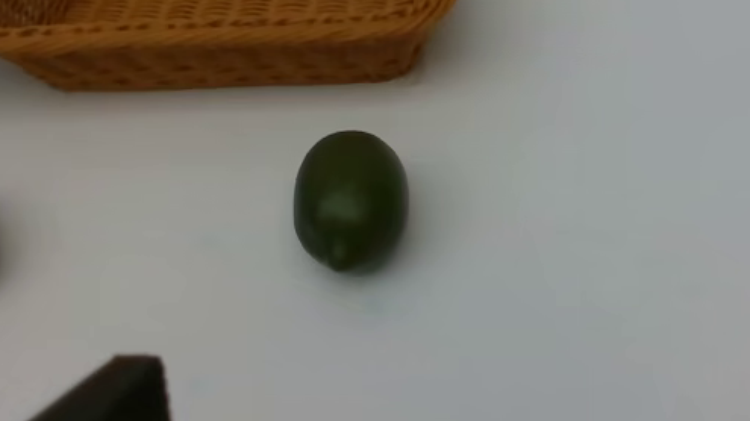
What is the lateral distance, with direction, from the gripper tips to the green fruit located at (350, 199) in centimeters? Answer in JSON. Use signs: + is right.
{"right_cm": -5}
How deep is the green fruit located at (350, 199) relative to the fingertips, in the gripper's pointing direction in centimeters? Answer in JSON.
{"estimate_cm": 28}
